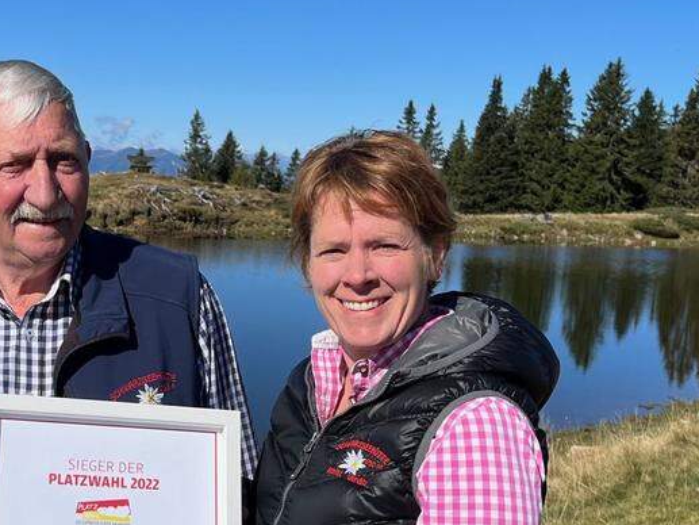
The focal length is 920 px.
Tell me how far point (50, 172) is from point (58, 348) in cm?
42

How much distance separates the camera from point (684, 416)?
16.6 metres

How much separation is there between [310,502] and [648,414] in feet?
59.0

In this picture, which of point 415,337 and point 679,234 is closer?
point 415,337

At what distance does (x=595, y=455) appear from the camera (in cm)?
1100

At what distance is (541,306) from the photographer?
33.2 m

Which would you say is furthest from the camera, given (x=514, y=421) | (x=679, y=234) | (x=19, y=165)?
(x=679, y=234)

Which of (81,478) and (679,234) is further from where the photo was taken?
(679,234)

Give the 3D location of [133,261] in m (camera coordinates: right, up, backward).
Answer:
(-0.54, 0.00, -2.27)

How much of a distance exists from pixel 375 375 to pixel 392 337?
9 cm

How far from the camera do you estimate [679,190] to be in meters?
75.1

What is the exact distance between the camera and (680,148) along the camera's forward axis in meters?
75.7

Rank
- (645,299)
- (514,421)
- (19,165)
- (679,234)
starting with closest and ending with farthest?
(514,421)
(19,165)
(645,299)
(679,234)

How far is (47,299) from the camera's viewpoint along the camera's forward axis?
214cm

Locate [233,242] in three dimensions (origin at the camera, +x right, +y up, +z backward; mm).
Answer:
(-6536, 1117, -51602)

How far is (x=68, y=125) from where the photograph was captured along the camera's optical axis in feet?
7.02

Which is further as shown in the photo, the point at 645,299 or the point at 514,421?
the point at 645,299

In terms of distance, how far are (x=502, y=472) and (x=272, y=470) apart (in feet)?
1.76

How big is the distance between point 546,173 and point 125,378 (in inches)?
2820

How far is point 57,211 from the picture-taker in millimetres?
2090

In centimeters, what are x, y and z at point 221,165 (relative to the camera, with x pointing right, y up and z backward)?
(-1095, 821, -7835)

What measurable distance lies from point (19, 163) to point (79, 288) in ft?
1.12

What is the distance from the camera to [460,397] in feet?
5.48
